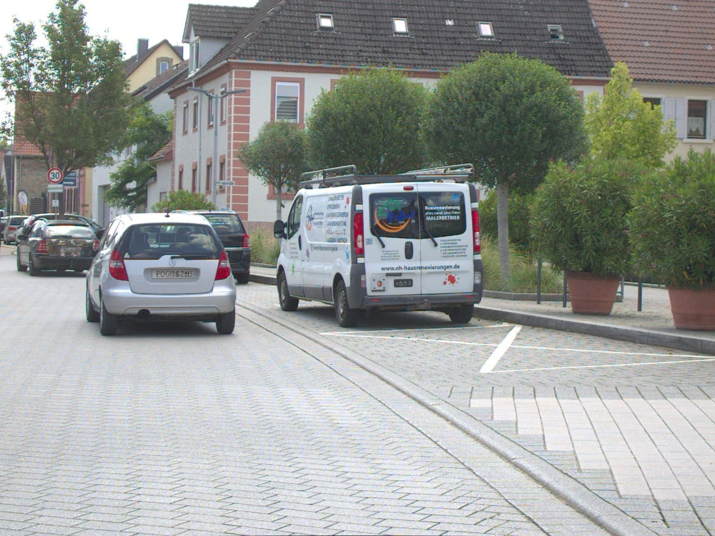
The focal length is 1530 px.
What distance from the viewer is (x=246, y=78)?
5659cm

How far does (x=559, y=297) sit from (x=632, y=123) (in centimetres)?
2101

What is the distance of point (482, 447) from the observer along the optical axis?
35.5 feet

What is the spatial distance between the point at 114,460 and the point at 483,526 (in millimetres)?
3243

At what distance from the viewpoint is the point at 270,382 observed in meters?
15.1

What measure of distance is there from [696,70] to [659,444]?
51231 mm

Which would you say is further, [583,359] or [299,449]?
[583,359]

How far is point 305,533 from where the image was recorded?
305 inches

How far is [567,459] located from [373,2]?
5104 centimetres

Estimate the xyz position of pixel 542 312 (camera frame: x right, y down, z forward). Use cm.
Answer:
(279, 67, 2317)

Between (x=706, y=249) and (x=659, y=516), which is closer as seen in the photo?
(x=659, y=516)

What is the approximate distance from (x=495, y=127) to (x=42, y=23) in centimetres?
3504

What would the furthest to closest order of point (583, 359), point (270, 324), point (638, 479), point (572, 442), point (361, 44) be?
point (361, 44)
point (270, 324)
point (583, 359)
point (572, 442)
point (638, 479)

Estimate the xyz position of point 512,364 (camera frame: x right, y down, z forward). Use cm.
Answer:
(164, 102, 1620)

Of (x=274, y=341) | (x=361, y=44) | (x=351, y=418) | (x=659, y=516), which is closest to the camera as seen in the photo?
(x=659, y=516)

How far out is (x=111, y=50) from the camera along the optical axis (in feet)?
191

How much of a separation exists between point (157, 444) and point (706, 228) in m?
9.05

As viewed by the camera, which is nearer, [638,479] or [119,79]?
[638,479]

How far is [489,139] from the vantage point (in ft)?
87.9

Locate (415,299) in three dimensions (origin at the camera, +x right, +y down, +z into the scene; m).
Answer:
(0.77, 0.41, 20.29)

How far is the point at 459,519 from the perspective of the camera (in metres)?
8.17

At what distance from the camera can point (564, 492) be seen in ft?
29.0

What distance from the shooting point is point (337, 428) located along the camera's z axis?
11910mm
